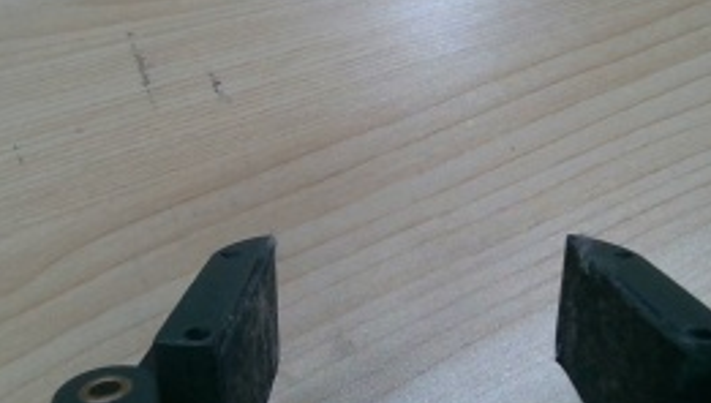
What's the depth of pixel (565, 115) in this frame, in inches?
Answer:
Its depth is about 7.5 in.
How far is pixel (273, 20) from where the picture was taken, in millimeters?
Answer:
I'd say 217 mm.
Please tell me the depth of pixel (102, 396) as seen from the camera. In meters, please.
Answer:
Somewhere near 0.066 m.
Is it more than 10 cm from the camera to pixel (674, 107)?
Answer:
yes
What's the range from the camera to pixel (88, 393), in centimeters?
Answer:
About 6.6 cm.
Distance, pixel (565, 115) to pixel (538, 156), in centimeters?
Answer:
2.1 cm or so.
